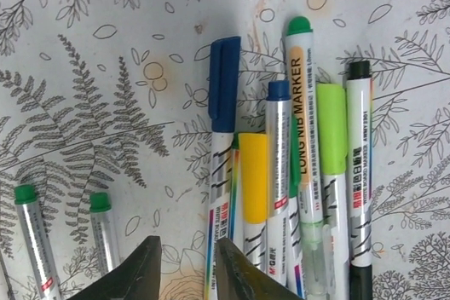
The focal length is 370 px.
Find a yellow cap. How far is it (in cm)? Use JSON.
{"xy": [253, 141], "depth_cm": 15.8}
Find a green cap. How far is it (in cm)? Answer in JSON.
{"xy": [331, 92], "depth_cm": 16.2}
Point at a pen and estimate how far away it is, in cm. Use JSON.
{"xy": [225, 47], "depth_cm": 15.6}
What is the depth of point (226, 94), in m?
0.161
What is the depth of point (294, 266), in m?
0.185
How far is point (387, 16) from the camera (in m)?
0.163
